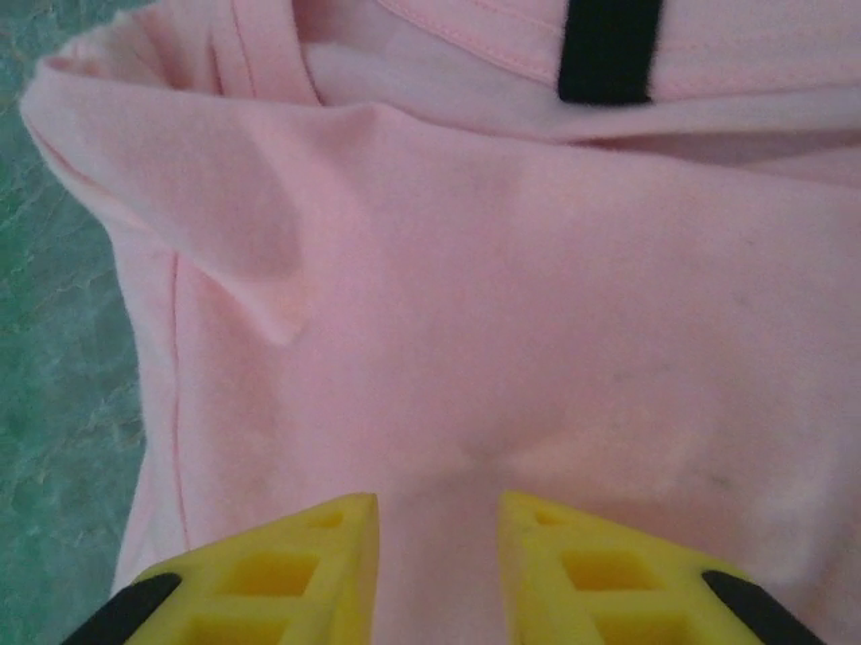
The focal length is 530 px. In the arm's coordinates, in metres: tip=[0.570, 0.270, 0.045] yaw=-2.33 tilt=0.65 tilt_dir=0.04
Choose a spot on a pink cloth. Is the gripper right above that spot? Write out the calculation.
Pink cloth: at (432, 285)
Going straight down, the gripper lands at: (472, 491)
Gap right in the image ≈ -0.007 m
Gap up in the image ≈ 0.042 m
Image right, in the arm's axes = (cos(yaw), sin(yaw)) = (cos(-2.33), sin(-2.33)) = (-0.688, -0.725)
Image up, in the arm's axes = (-sin(yaw), cos(yaw)) = (0.725, -0.688)
Move = gap right × image right + gap up × image up = -0.007 × (-0.688, -0.725) + 0.042 × (0.725, -0.688) = (0.035, -0.024) m
Target = tip + move = (0.570, 0.270) + (0.035, -0.024) = (0.605, 0.246) m
Length of the move = √(0.035² + (-0.024)²) = 0.042 m
Lined up (within 0.02 m)? 0.042 ≥ 0.02, so no
